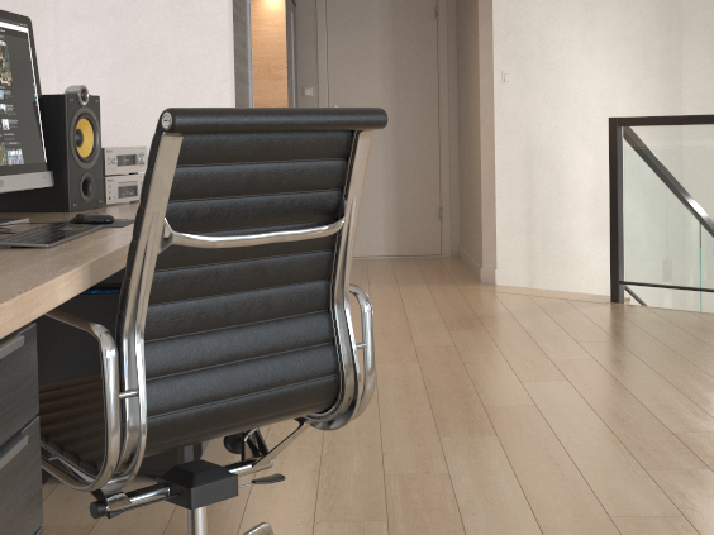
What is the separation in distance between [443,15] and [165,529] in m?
6.17

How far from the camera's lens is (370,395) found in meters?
2.11

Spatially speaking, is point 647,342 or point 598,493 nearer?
point 598,493

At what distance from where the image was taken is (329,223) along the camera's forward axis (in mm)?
2002

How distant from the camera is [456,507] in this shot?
2.88 m

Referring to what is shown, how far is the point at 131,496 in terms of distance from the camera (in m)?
1.97

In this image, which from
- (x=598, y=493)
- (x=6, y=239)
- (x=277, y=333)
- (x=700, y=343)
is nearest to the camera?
(x=277, y=333)

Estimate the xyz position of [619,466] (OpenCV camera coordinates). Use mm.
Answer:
(734, 553, 3203)

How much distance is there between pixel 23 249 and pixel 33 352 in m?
0.60

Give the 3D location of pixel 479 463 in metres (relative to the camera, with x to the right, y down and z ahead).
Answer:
(0.35, 0.56, 3.25)

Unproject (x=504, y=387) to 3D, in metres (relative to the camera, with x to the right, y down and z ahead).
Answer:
(0.54, 0.44, 4.18)

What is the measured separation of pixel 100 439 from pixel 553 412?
219cm

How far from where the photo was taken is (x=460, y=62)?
8.09 m

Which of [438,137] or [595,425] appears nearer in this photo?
[595,425]

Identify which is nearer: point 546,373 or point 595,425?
point 595,425

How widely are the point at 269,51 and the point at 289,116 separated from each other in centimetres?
549

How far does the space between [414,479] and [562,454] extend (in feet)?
1.61

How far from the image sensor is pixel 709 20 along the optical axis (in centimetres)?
830

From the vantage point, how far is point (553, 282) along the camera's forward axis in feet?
24.1

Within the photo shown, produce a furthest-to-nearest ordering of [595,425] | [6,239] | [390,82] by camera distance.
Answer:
[390,82] > [595,425] > [6,239]

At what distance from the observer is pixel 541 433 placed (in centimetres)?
356

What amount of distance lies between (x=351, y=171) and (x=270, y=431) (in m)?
1.82

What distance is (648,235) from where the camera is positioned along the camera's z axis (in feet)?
19.5
